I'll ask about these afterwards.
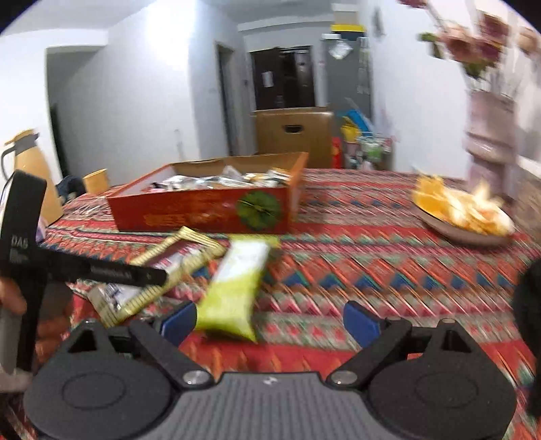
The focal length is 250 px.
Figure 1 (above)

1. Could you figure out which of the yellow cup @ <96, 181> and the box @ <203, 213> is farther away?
the yellow cup
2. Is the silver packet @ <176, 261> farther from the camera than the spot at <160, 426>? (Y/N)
Y
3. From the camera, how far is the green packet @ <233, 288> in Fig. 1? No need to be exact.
around 8 inches
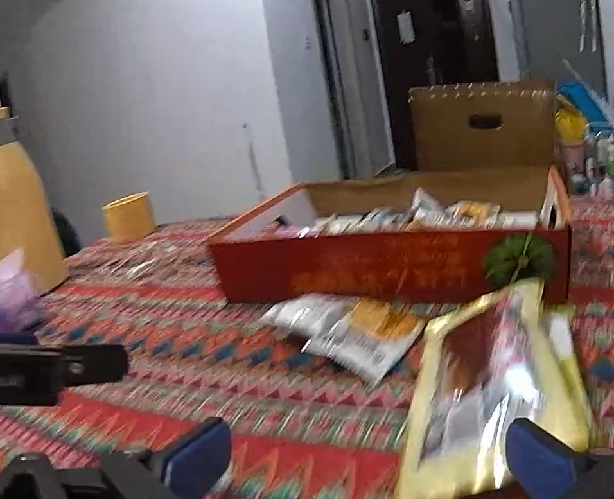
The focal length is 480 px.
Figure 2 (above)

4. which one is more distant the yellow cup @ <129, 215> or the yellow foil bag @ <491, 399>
the yellow cup
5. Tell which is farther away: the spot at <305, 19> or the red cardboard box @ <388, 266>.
the spot at <305, 19>
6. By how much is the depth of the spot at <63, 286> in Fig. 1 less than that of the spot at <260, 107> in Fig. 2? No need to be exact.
111 inches
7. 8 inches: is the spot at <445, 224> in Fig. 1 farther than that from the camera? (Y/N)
Y
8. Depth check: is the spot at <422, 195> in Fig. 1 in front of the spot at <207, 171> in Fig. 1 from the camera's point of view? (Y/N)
Y
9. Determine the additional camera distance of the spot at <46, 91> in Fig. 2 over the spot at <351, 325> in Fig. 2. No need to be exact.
around 131 inches
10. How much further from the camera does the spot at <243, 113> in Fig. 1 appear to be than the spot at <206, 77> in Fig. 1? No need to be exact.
around 54 inches
